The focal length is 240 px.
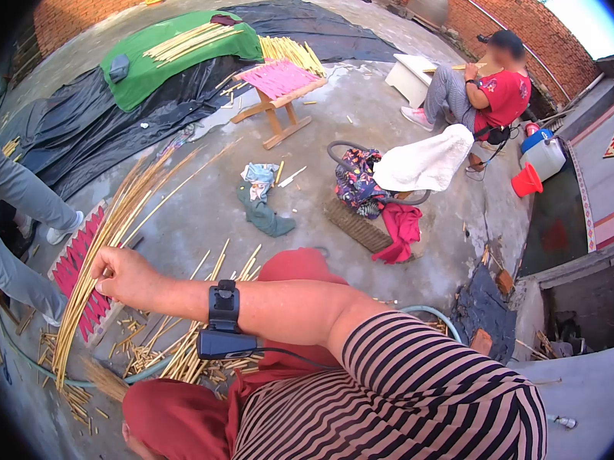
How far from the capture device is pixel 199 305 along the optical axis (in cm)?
23.6

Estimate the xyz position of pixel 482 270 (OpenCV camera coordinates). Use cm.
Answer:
(98.7, 23.3, 104.8)

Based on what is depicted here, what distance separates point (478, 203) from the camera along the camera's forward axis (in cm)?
124.9

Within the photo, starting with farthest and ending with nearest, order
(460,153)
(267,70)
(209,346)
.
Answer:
(267,70) → (460,153) → (209,346)

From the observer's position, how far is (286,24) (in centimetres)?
156.0

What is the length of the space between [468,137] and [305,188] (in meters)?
0.626

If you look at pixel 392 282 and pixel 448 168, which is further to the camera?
pixel 392 282

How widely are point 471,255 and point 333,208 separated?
87.4 cm

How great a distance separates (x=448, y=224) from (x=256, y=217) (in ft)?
3.144

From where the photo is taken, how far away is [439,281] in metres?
0.938

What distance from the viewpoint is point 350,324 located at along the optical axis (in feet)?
0.827

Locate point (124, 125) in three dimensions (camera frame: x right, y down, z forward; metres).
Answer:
(-0.896, -0.502, 0.804)

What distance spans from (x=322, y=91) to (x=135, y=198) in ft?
3.795

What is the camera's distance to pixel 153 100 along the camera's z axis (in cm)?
83.6

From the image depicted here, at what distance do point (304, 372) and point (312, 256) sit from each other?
0.217m

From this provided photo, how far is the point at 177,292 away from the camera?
230mm

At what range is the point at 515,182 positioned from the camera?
1508mm

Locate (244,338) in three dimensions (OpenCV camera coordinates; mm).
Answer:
(-74, 128, 251)

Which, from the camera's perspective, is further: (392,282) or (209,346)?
(392,282)

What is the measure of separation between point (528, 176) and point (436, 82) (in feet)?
4.277

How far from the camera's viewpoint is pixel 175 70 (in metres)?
0.786

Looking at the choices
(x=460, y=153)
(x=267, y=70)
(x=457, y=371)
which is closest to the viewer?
(x=457, y=371)

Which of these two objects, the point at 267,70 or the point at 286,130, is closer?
the point at 267,70
